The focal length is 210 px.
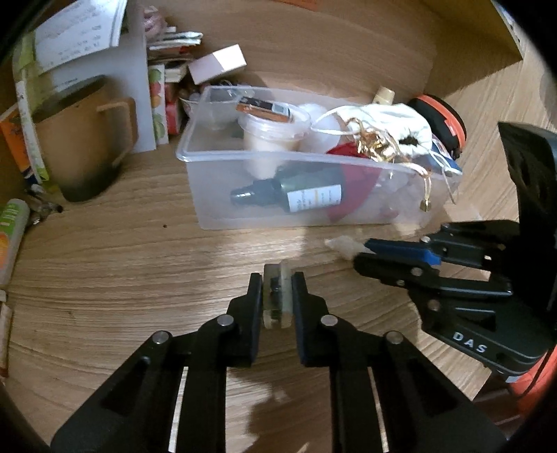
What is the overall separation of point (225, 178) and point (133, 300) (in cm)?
10.5

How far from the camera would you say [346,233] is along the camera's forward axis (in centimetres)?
18.9

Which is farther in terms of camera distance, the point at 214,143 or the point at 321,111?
the point at 214,143

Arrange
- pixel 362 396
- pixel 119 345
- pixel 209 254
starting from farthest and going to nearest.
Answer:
pixel 209 254
pixel 119 345
pixel 362 396

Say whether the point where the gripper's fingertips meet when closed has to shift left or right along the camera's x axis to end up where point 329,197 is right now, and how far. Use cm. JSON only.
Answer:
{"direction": "right", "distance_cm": 3.8}

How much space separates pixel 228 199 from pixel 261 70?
0.28 meters

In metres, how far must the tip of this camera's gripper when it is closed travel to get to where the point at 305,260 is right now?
0.04

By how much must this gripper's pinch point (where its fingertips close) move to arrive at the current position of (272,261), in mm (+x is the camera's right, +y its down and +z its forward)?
(-5, -8, 28)

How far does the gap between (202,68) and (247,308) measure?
0.899ft

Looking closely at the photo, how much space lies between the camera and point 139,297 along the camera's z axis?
11.8cm

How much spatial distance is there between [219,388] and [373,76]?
487 millimetres

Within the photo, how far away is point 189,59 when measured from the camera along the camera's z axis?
0.17 metres

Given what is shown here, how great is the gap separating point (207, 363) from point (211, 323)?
2.0 cm

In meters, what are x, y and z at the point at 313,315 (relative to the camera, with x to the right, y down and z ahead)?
(0.014, 0.038, 0.084)

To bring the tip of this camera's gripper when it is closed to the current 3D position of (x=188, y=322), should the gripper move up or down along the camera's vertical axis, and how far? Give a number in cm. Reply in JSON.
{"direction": "down", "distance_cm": 2.7}

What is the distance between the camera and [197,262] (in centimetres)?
14.6

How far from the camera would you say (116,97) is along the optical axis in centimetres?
15.1

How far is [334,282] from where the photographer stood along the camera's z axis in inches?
6.10

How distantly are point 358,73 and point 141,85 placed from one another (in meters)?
0.36

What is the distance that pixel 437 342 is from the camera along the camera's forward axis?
0.417ft

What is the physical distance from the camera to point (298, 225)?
181 mm

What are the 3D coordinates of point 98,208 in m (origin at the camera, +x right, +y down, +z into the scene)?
(-0.178, -0.017, 0.155)

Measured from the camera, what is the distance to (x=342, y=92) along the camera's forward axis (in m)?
0.34

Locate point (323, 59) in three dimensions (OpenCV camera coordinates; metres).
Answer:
(0.078, -0.289, 0.286)

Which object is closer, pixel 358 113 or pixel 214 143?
pixel 358 113

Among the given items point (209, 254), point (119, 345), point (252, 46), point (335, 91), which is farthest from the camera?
point (335, 91)

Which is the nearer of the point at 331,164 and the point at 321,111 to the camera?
the point at 331,164
